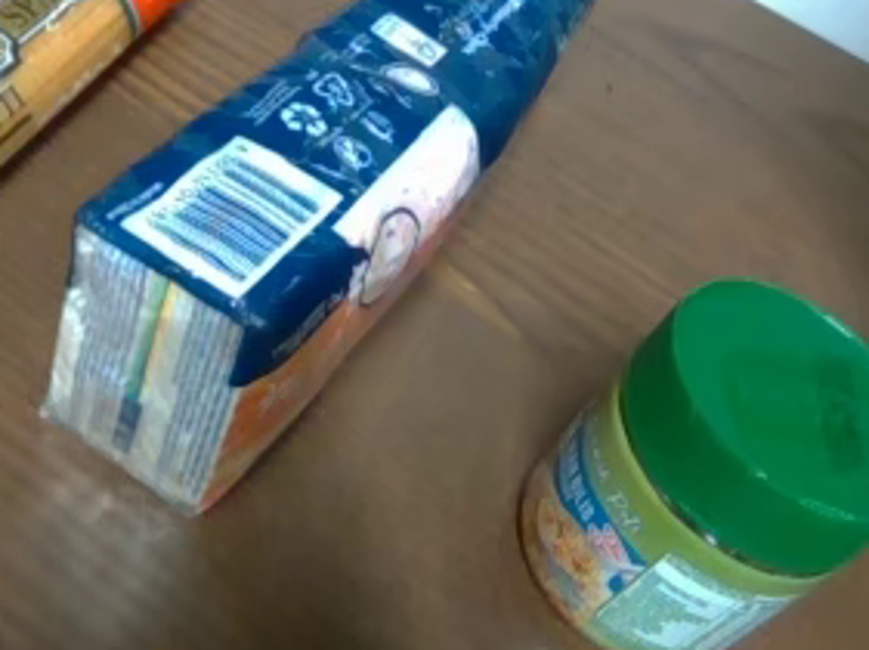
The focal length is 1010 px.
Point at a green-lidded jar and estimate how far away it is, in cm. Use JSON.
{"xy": [731, 475], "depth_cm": 21.2}
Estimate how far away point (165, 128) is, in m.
0.346
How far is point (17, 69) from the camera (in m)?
0.299
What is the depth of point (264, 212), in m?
0.227
